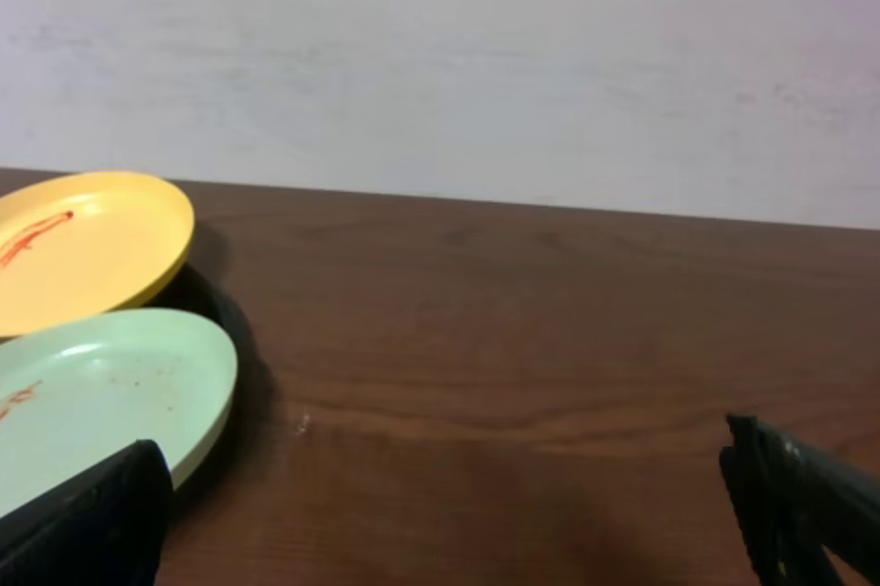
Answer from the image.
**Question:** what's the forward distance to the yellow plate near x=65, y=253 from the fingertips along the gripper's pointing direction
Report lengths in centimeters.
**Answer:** Roughly 31.7 centimeters.

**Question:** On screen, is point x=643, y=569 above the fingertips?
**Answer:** No.

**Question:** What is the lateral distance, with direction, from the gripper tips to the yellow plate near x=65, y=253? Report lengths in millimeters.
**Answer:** From here, 278 millimeters to the left.

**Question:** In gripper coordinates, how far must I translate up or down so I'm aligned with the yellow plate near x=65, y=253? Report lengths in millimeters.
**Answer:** Shift 94 millimeters down.

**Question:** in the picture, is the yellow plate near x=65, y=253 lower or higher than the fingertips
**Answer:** The yellow plate near x=65, y=253 is higher in the picture.

